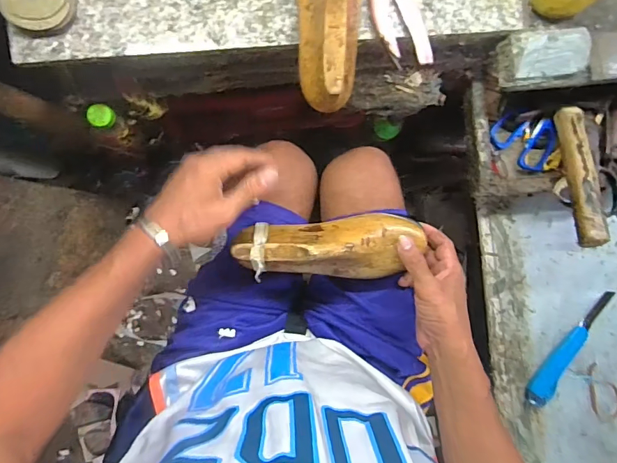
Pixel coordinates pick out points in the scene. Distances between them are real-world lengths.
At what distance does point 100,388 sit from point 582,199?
1.084 m

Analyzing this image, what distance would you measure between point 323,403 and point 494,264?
1.299 ft

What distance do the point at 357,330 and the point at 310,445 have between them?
250 mm

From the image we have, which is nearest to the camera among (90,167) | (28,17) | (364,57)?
(28,17)

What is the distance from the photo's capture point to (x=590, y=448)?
27.76 inches

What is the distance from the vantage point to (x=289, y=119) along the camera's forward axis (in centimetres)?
108.7

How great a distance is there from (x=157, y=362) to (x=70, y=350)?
0.695 ft

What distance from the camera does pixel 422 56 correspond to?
0.491m

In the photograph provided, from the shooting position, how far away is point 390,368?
0.573 m

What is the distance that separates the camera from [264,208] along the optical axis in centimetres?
58.3

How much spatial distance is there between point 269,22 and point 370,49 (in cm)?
13.2

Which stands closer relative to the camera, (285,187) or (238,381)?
(238,381)

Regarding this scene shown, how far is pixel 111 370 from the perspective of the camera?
1072mm

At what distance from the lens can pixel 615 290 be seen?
0.705 metres

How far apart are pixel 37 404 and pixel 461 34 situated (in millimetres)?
574

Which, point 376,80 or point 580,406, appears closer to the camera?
point 376,80

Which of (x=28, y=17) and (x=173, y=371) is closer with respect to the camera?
(x=28, y=17)

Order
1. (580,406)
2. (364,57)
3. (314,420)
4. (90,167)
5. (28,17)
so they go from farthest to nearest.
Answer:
(90,167) → (580,406) → (364,57) → (28,17) → (314,420)

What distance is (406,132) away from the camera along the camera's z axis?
0.978 meters

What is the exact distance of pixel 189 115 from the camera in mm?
1068

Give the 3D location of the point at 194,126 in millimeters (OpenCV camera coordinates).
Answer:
(-284, -262, 1082)

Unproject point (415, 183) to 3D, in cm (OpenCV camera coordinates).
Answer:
(24.9, -11.1, 100.5)

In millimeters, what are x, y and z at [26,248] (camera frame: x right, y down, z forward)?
(-472, 29, 724)
